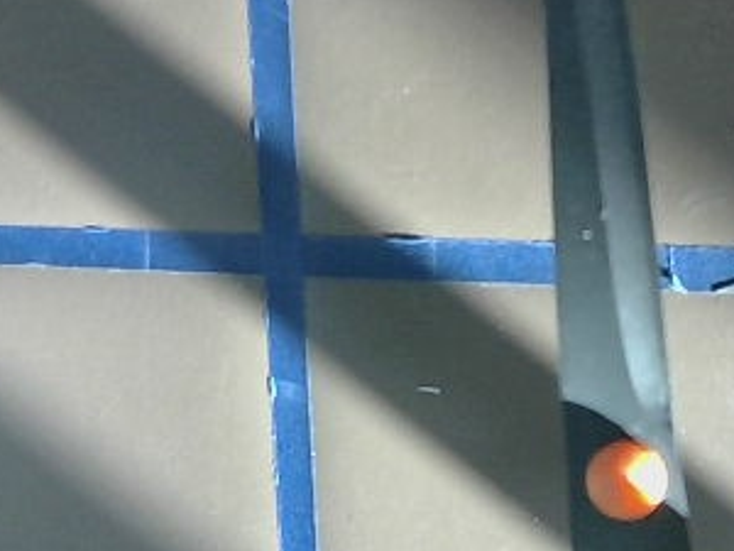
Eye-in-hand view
measured depth of the spot at <395, 322> (centimetres):
26.9
the spot at <121, 304> distance from the spot at <654, 138> (centimetres):
13.5
how much farther the spot at <99, 18> is than the spot at <654, 138> (centimetres):
3.9
depth to the spot at <495, 361> (centimetres):
26.2
the spot at <373, 495> distance from viewpoint (centimetres):
27.8
